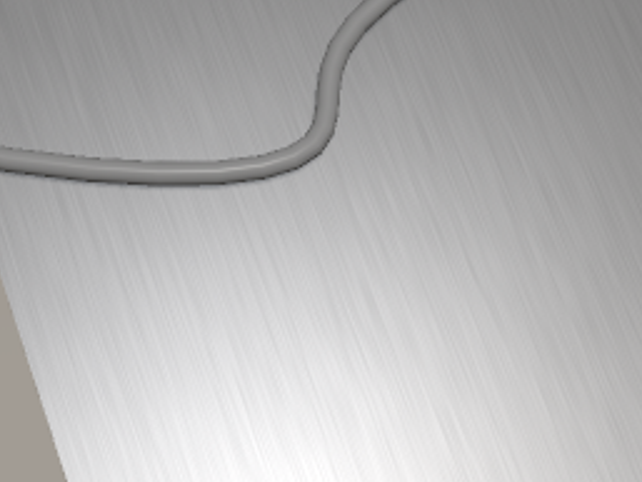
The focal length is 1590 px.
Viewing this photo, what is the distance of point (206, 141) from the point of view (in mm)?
361

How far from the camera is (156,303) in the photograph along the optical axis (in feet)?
1.146

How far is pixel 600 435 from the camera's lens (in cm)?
34.6

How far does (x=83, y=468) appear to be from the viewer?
0.337 metres

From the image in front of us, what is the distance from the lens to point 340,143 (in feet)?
1.191

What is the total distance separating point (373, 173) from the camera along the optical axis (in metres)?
0.361

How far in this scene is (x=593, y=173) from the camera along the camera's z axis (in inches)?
14.35
